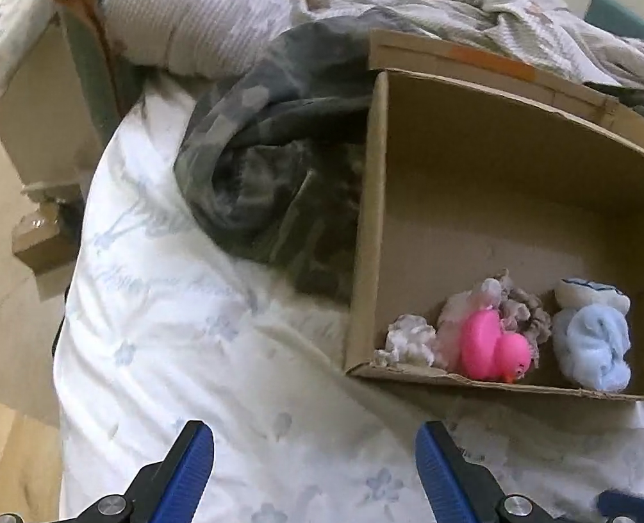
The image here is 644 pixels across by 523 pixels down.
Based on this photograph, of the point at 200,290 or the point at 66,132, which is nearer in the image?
the point at 200,290

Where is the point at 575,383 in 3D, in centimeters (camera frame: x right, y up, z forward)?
(18.6, -8.1, 23.4)

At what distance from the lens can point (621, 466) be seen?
0.709 ft

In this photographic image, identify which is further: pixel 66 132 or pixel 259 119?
pixel 66 132

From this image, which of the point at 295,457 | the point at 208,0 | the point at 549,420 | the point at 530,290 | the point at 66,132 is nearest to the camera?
the point at 295,457

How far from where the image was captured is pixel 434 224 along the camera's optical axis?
30.8 cm

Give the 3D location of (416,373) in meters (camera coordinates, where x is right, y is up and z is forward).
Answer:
(0.043, -0.051, 0.172)

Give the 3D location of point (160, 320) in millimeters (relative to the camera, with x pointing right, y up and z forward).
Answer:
(-115, -40, 262)

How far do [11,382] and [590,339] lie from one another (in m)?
1.020

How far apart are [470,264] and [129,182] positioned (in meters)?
0.317

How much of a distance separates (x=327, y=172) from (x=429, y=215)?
0.289 feet

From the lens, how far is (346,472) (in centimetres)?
21.2

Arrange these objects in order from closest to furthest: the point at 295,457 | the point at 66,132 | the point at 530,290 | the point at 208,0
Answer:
1. the point at 295,457
2. the point at 530,290
3. the point at 208,0
4. the point at 66,132

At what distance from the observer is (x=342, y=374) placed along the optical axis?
0.244m

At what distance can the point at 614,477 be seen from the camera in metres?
0.211

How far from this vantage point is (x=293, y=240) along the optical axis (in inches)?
11.33

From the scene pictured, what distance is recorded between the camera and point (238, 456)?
21.2 centimetres

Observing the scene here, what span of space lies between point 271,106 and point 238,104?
1.45 inches

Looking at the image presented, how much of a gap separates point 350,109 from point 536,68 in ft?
0.758

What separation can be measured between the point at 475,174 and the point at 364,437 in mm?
231

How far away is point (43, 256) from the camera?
787 mm

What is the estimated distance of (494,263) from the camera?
29.8 centimetres

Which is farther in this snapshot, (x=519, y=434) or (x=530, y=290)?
(x=530, y=290)
